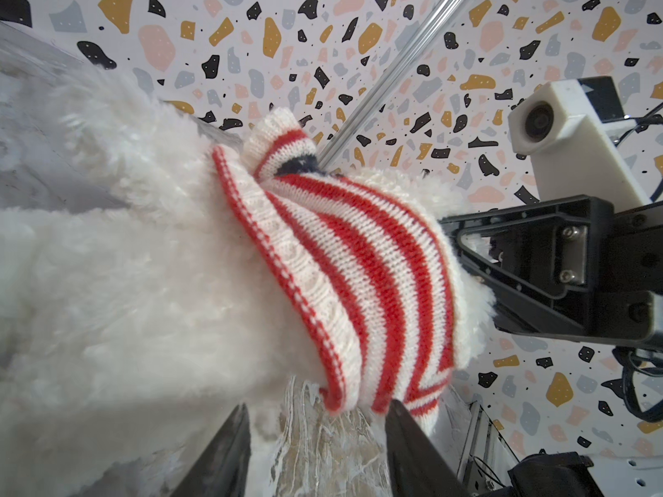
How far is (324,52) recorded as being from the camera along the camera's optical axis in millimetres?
642

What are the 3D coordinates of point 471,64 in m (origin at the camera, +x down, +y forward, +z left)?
(-0.422, 0.729, -0.342)

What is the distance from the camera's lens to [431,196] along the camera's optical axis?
14.7 cm

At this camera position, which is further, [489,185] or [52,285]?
[489,185]

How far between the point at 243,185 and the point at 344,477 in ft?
0.96

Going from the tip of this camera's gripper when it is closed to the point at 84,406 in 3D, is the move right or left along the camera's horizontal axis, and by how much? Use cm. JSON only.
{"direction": "left", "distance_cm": 7.6}

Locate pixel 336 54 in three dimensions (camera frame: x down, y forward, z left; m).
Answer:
(-0.414, 0.663, -0.008)

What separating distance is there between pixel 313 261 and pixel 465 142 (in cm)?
75.4

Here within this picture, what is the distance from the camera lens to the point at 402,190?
0.432ft

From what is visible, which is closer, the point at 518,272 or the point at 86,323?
the point at 86,323

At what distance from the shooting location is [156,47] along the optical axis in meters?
0.46

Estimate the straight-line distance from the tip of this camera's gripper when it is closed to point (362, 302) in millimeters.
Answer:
41

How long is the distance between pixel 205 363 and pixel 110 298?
39 mm

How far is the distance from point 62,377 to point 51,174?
25.8 cm

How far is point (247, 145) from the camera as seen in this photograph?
0.440 feet

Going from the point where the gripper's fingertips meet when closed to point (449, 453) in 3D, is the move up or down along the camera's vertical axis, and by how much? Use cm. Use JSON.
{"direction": "down", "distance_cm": 24.7}

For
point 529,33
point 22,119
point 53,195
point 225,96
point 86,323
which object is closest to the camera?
point 86,323

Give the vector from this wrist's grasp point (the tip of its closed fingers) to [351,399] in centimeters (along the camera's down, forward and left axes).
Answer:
(-0.3, 0.9, -1.3)

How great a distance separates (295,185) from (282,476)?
0.23m

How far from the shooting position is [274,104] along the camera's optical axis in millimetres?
663

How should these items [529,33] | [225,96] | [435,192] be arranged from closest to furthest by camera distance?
[435,192]
[225,96]
[529,33]

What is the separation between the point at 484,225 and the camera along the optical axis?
0.511 ft

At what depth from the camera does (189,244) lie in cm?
10.6

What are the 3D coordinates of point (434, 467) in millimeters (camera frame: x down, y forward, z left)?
(48, 64, -24)

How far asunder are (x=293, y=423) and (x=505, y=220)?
245 mm

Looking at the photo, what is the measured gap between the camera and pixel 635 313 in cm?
12.4
